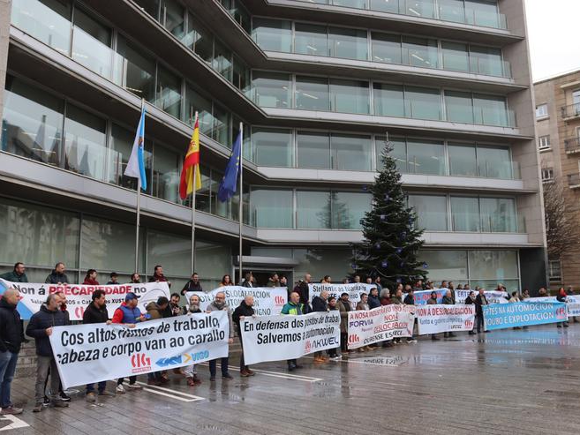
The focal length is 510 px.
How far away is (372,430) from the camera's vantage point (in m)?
6.68

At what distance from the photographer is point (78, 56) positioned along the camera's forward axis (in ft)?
54.4

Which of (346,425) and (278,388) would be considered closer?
(346,425)

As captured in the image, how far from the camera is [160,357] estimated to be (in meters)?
10.7

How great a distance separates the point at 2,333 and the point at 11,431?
1.72 m

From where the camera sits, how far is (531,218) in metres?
32.7

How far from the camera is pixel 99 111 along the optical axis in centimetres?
1827

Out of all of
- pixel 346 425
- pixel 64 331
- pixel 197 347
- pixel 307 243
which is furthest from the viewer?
pixel 307 243

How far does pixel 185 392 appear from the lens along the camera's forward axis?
994cm

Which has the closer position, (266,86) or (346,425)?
(346,425)

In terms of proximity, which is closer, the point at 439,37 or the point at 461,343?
the point at 461,343

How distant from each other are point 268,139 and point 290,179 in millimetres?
2777

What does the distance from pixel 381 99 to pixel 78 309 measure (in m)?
22.9

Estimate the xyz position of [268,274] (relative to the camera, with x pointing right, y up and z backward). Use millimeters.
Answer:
(-1135, -3082, -27613)

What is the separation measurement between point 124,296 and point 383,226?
14121mm

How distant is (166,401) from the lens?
9.10 metres

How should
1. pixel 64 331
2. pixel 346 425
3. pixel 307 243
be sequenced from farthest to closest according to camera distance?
pixel 307 243 → pixel 64 331 → pixel 346 425

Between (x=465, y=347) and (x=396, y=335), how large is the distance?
7.55ft

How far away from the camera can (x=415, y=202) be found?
31.0 m

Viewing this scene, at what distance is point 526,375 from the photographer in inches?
419

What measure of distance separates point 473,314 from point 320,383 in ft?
42.1

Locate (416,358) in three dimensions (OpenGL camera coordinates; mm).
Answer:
(3440, -3849, -13951)

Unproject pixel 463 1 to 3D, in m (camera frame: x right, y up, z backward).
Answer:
(11.52, 14.32, -33.87)
